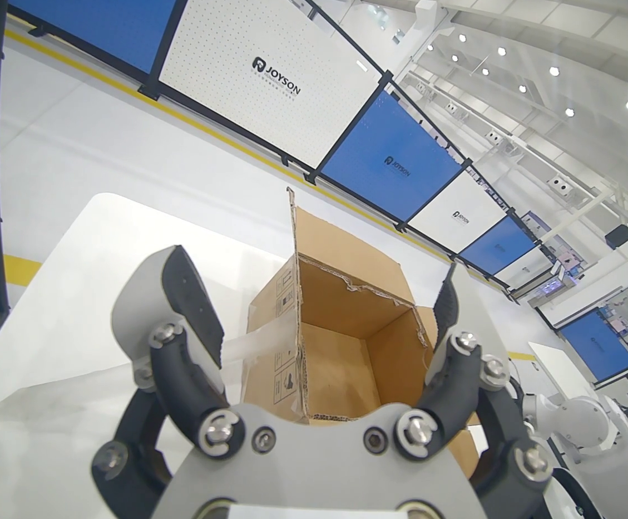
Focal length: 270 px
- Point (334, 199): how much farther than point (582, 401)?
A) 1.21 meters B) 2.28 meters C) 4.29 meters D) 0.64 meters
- B
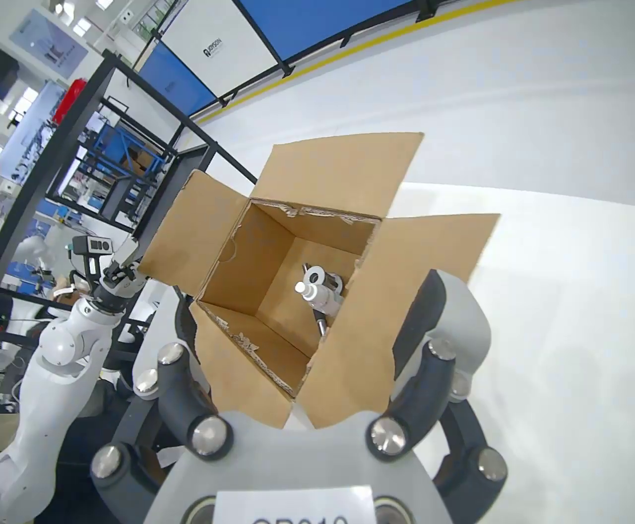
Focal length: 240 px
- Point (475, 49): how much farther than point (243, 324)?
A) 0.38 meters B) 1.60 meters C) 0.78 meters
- C
